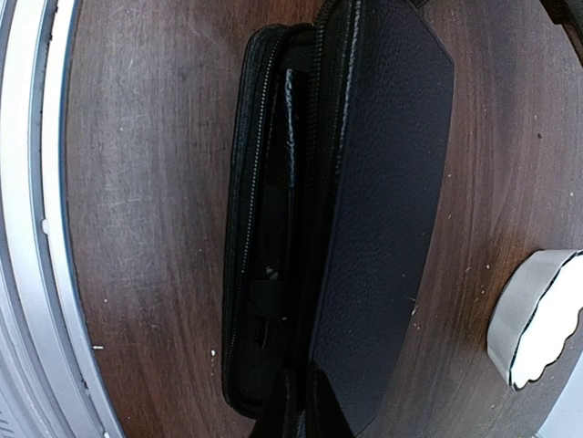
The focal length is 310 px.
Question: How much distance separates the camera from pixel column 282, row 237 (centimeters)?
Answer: 12.6

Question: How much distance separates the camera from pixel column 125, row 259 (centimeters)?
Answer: 13.6

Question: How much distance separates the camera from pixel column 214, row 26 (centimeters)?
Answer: 12.3

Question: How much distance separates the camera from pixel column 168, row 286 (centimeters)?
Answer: 14.5

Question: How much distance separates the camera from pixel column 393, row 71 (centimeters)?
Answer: 9.3

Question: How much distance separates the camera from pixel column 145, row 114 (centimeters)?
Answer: 12.5

